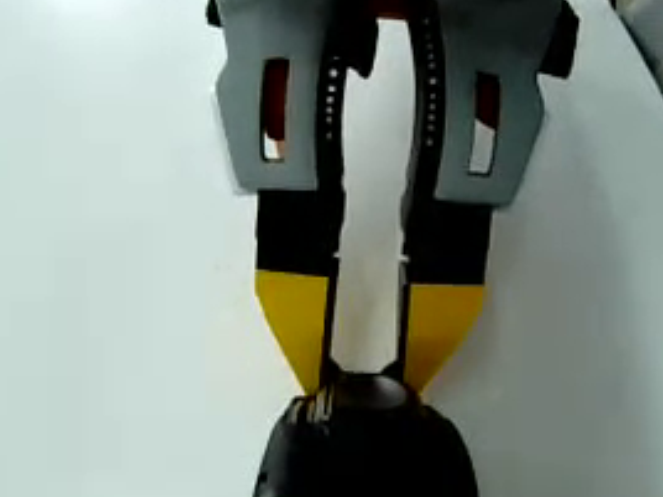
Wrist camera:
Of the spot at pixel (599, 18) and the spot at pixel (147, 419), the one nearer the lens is the spot at pixel (147, 419).
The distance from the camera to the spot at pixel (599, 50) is 27.8 cm.
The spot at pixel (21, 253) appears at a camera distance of 21.2 cm.
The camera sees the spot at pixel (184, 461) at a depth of 16.4 cm.
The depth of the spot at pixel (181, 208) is 22.0 cm.
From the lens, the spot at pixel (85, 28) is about 30.7 cm away.
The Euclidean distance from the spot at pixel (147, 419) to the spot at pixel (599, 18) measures 35.4 cm.
